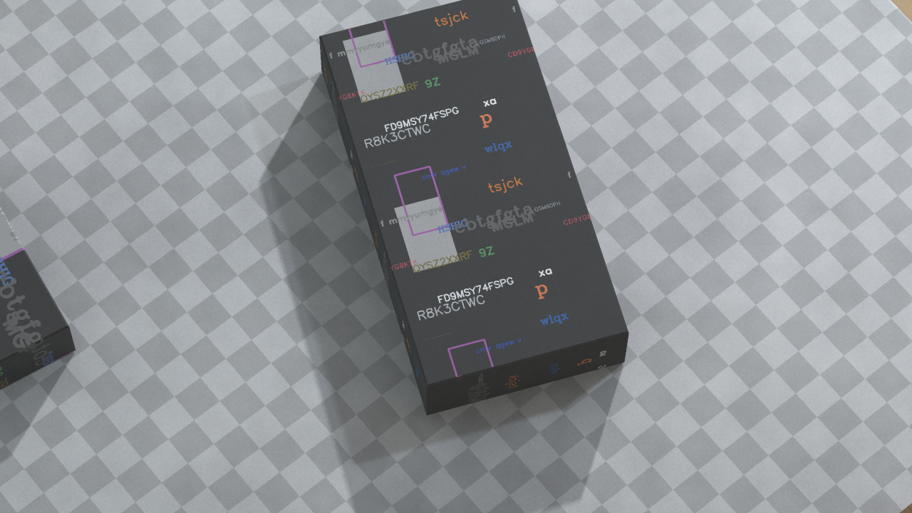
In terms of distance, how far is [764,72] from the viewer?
1.444 m

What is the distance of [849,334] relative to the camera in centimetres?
139.4

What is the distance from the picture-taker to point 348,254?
140.7 cm

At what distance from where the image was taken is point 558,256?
1.369 m

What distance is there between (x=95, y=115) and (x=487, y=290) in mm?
205

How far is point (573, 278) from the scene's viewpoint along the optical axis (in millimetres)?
1365

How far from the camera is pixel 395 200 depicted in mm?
1378

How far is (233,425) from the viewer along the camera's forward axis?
1.375 meters

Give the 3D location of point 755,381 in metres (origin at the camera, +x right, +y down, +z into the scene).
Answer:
(0.130, 0.054, 1.385)

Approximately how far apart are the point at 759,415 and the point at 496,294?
0.127m

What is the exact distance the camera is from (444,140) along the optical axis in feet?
4.561

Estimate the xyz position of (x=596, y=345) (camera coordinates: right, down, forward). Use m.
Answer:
(0.060, 0.038, 1.358)

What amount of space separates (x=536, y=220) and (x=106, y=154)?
20.0 centimetres

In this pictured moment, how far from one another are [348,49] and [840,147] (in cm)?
22.5
